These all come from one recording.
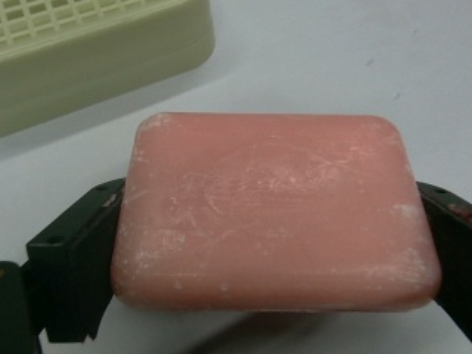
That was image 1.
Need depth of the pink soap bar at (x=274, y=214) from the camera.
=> 0.072 meters
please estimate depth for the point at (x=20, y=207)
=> 0.119 meters
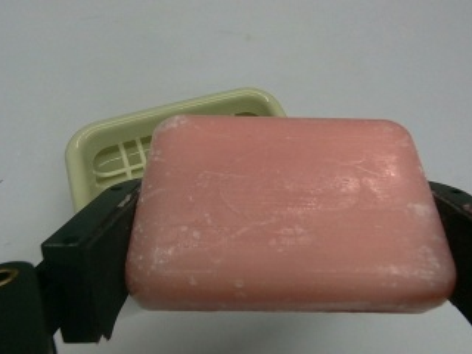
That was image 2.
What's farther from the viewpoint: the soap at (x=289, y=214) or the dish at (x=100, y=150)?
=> The dish
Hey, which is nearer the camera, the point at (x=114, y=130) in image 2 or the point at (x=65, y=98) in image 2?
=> The point at (x=114, y=130) in image 2
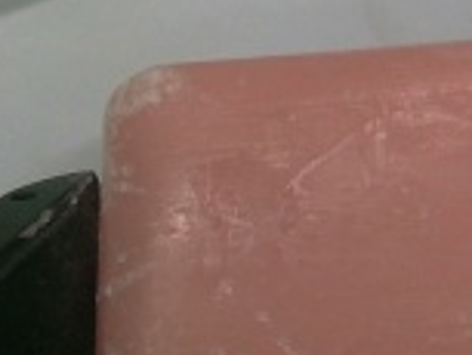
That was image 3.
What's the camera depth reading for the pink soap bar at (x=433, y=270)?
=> 0.064 meters
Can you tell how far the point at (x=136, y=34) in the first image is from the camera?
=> 0.123 meters
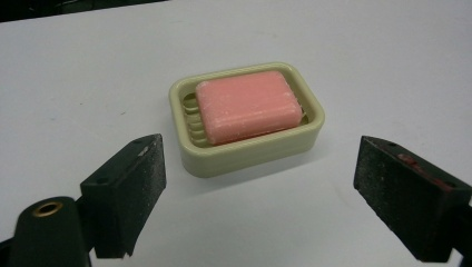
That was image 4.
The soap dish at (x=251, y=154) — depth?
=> 0.189 meters
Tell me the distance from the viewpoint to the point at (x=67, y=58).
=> 0.267 meters
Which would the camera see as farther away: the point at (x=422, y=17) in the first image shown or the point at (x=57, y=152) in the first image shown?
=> The point at (x=422, y=17) in the first image shown
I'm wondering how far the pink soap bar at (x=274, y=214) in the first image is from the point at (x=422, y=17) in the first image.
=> 0.164 meters
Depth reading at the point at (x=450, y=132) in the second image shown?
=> 0.234 meters
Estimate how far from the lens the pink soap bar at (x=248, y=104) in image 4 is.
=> 0.186 meters
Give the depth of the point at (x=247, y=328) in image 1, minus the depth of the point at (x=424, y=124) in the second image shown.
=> -0.134 meters
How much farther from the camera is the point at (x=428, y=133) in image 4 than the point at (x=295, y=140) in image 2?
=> 0.153 meters
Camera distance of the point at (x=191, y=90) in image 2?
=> 0.236 meters
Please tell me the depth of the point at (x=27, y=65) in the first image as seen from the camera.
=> 0.113 meters
